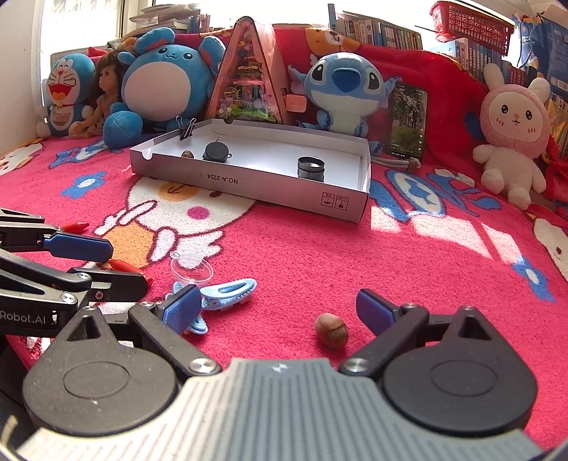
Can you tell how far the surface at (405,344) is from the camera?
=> approximately 6.6 cm
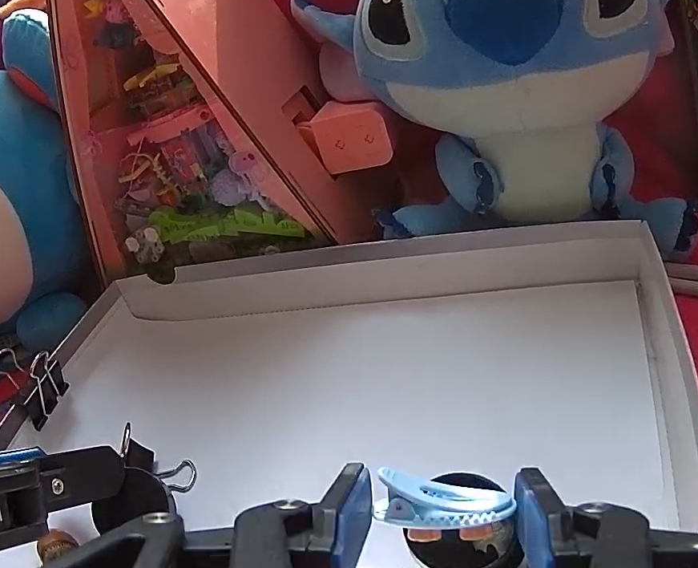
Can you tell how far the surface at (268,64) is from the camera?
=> approximately 31.1 cm
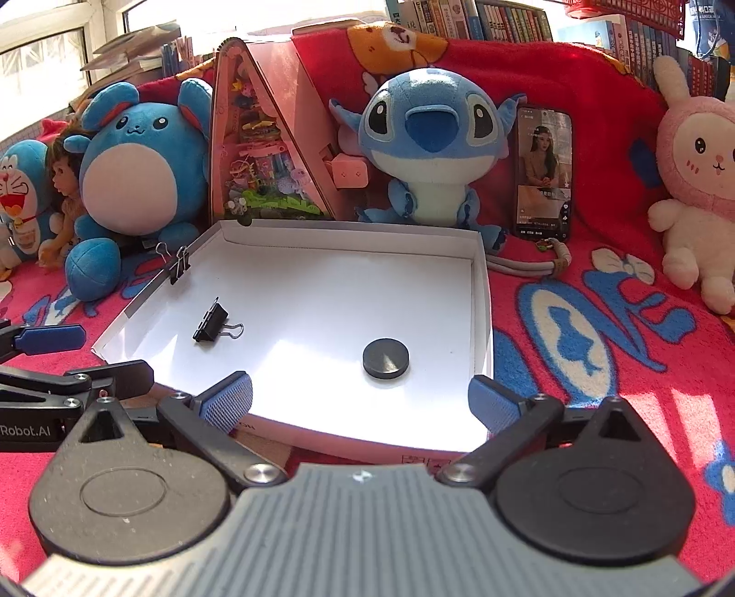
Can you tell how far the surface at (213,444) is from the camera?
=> approximately 6.4 cm
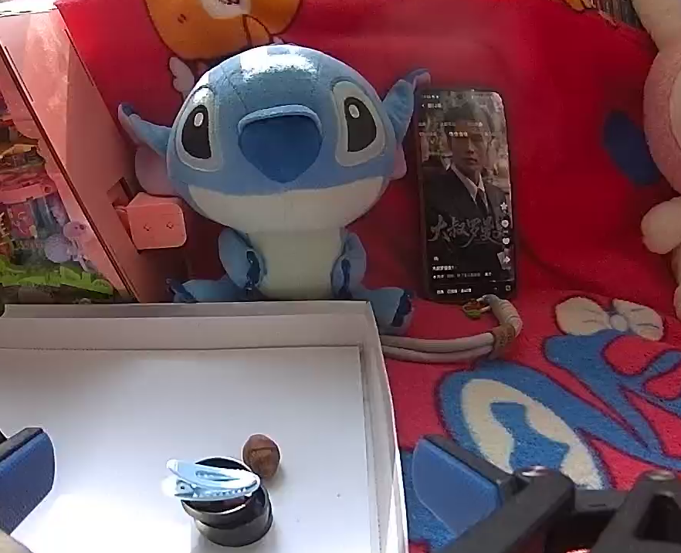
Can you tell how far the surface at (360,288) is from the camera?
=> approximately 38.5 cm
